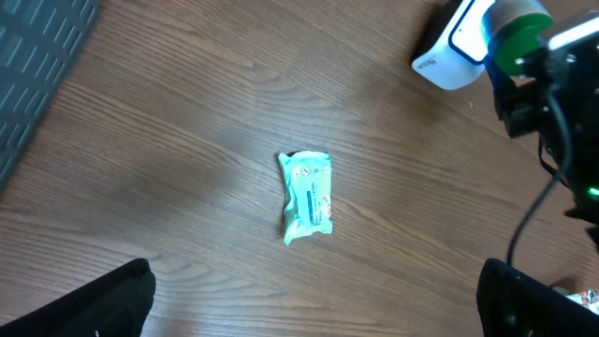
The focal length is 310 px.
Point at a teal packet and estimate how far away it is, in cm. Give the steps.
Position in the image: (306, 168)
Edge pixels: (304, 151), (310, 234)
Size in the image = sqrt((310 - 304)**2 + (234 - 151)**2) = 83 px
Real size ~ 11.7 cm
Distance = focal length * real size / size in the image = 310 * 11.7 / 83 = 43.7 cm
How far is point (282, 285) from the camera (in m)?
0.445
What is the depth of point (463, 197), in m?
0.526
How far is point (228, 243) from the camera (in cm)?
42.0
